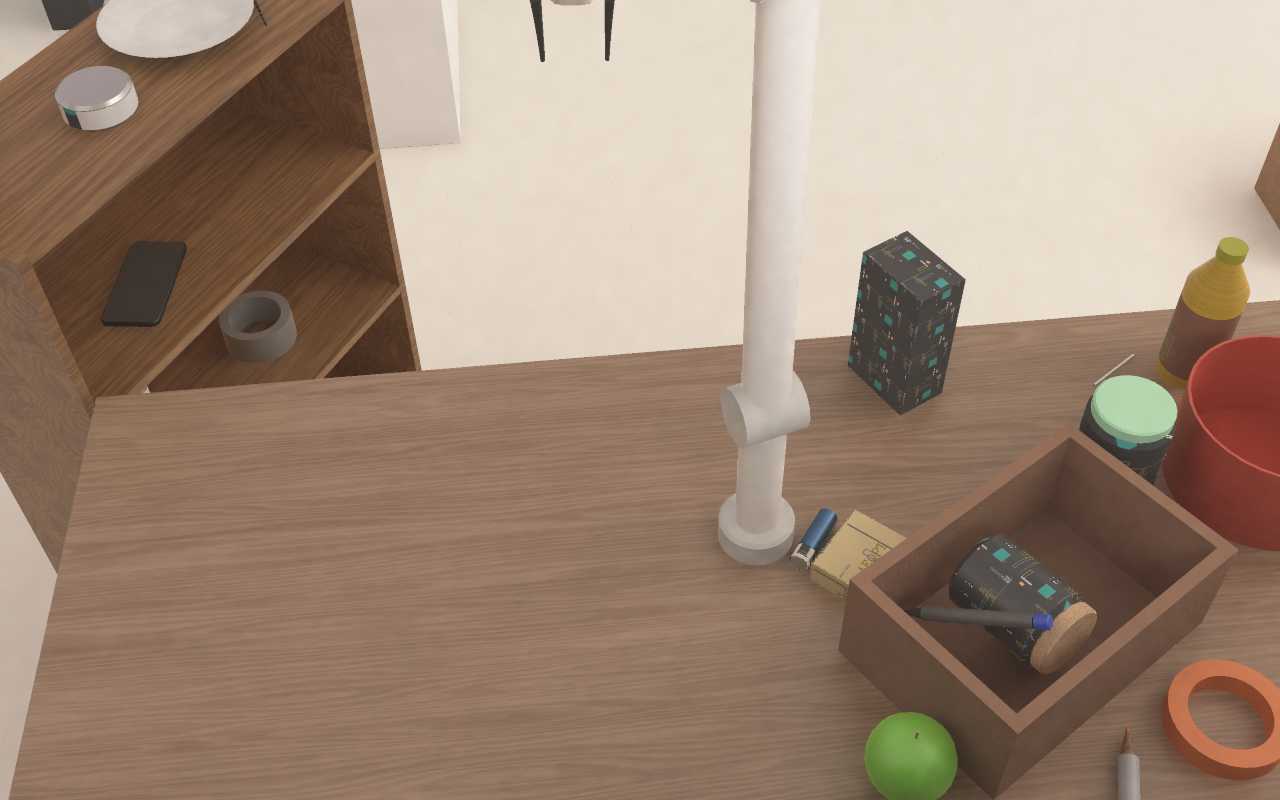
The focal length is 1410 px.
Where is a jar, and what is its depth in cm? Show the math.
Position in the image: (1023, 591)
Opposite edges: (965, 555), (1077, 650)
Size in the image = √((1077 − 965)² + (650 − 555)²) = 147 px
Real size ≈ 12.9 cm
Depth = focal length × real size ÷ size in the image = 1410 × 12.9 ÷ 147 = 123.7 cm
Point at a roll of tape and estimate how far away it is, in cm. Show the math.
Position in the image: (1208, 749)
Opposite edges: (1220, 660), (1220, 777)
Size in the image = 777 − 660 = 117 px
Real size ≈ 11.3 cm
Depth = focal length × real size ÷ size in the image = 1410 × 11.3 ÷ 117 = 136.2 cm
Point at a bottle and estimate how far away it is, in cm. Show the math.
Position in the image: (1205, 311)
Opposite edges: (1178, 301), (1237, 324)
Size in the image = √((1237 − 1178)² + (324 − 301)²) = 63 px
Real size ≈ 6.5 cm
Depth = focal length × real size ÷ size in the image = 1410 × 6.5 ÷ 63 = 145.5 cm
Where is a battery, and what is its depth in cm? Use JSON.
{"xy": [813, 539], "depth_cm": 143.0}
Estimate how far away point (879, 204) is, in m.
3.078
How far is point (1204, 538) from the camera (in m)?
1.301
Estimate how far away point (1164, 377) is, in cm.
159.5
